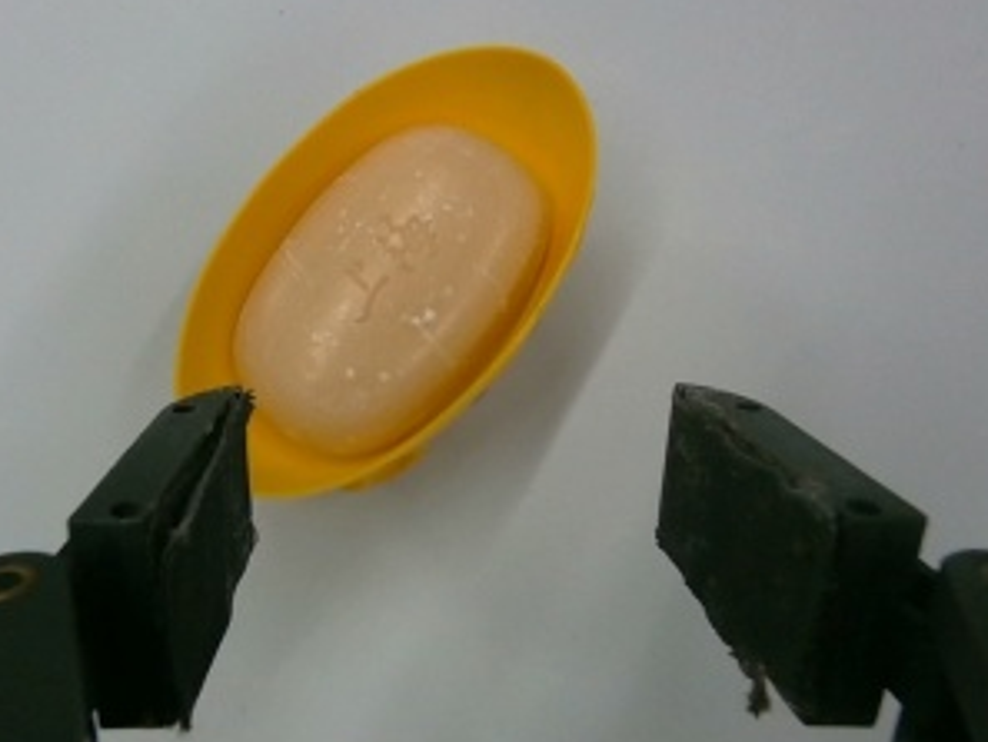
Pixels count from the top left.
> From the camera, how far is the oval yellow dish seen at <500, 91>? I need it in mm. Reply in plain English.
The depth of the oval yellow dish seen at <500, 91> is 194mm.
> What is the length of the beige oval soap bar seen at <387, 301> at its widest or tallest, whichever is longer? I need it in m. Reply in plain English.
Lengthwise, the beige oval soap bar seen at <387, 301> comes in at around 0.093m.
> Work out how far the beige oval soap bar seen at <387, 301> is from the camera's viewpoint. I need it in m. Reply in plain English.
The camera sees the beige oval soap bar seen at <387, 301> at a depth of 0.181m.
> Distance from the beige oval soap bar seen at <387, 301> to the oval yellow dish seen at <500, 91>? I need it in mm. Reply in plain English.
The beige oval soap bar seen at <387, 301> lies at a distance from the oval yellow dish seen at <500, 91> of about 67mm.
